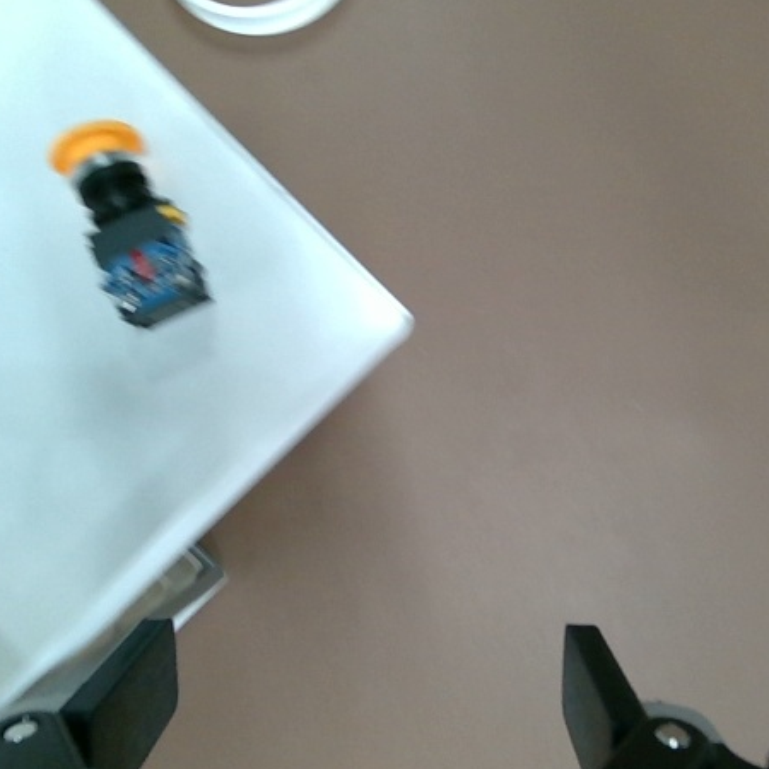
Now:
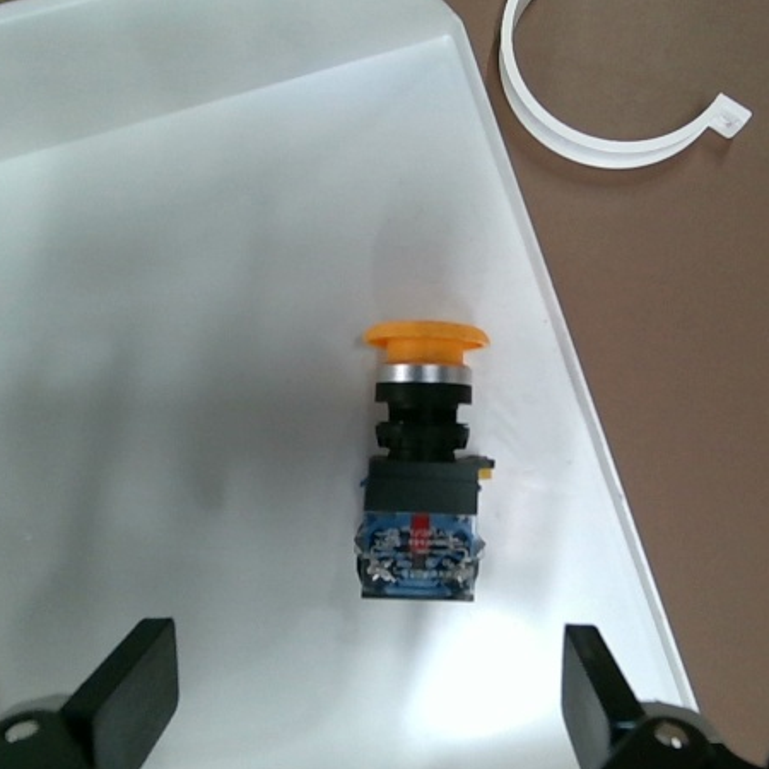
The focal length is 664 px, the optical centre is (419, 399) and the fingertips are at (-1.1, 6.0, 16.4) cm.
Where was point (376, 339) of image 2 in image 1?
[57, 159]
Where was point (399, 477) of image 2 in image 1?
[109, 237]
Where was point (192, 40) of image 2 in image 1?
out of view
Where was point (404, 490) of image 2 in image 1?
[117, 243]
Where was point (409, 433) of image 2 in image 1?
[103, 207]
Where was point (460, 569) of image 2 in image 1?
[180, 275]
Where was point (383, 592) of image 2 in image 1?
[141, 314]
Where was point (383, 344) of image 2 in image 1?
[62, 161]
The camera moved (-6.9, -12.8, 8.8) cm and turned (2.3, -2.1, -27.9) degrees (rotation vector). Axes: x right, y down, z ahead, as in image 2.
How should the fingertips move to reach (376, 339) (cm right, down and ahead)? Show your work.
In image 1: (57, 159)
Lens distortion: small
Corrected for the turn = (57, 159) rotated by (-2.3, 2.1, 27.9) degrees = (235, 61)
Shift in y = 61 − 339 = -278 px
Pixels from centre = 61 − 399 = -338 px
Depth = (focal length × move down − pixels from centre × move ahead) / shift = (664 × (-12.8) − (-338) × 8.8) / (-278) = (-8499.2 − (-2974.4)) / (-278) = -5524.8 / (-278) = 19.9 cm
Right of the camera = (x − centre x) × depth / focal length = (376 − 419) × 19.9 / 664 = -1.3 cm
Down from the camera = (y − centre y) × depth / focal length = (339 − 399) × 19.9 / 664 = -1.8 cm
Offset = (right, down, depth) − fingertips = (-1.3, -1.8, 19.9) − (-1.1, 6.0, 16.4) = (-0.2, -7.8, 3.5) cm
Is that point where the fingertips would close? no
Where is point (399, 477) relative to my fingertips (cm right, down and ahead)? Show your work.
In image 1: (109, 237)
Lens distortion: small
Corrected for the turn = (109, 237) rotated by (-2.3, 2.1, 27.9) degrees = (243, 149)
Shift in y = 149 − 477 = -328 px
Pixels from centre = 149 − 399 = -250 px
Depth = (focal length × move down − pixels from centre × move ahead) / shift = (664 × (-12.8) − (-250) × 8.8) / (-328) = (-8499.2 − (-2200)) / (-328) = -6299.2 / (-328) = 19.2 cm
Right of the camera = (x − centre x) × depth / focal length = (399 − 419) × 19.2 / 664 = -0.6 cm
Down from the camera = (y − centre y) × depth / focal length = (477 − 399) × 19.2 / 664 = 2.3 cm
Offset = (right, down, depth) − fingertips = (-0.6, 2.3, 19.2) − (-1.1, 6.0, 16.4) = (0.5, -3.7, 2.8) cm
Is that point where the fingertips would close? no
